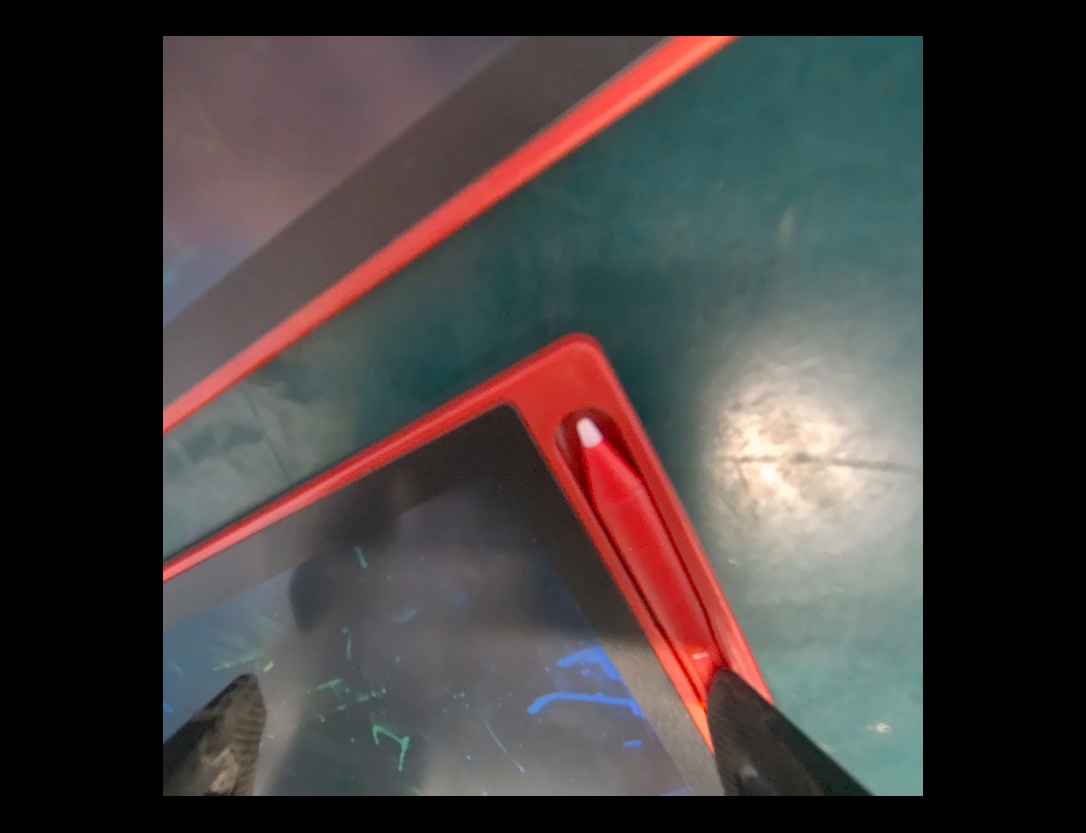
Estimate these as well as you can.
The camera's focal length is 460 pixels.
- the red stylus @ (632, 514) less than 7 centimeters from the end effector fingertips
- Yep
